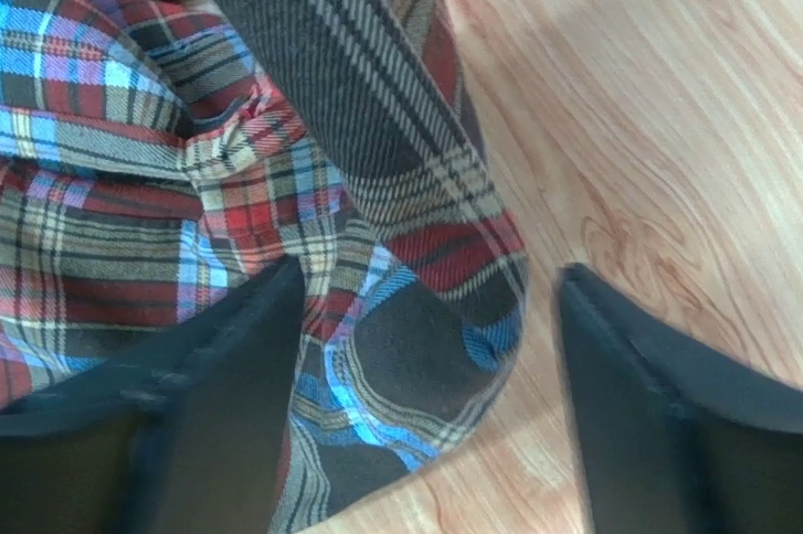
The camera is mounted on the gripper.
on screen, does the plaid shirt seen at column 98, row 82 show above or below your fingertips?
above
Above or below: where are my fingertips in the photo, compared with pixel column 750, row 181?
below
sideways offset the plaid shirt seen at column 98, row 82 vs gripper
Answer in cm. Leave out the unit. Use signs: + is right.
-10.9
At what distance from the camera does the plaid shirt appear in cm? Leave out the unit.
23.5
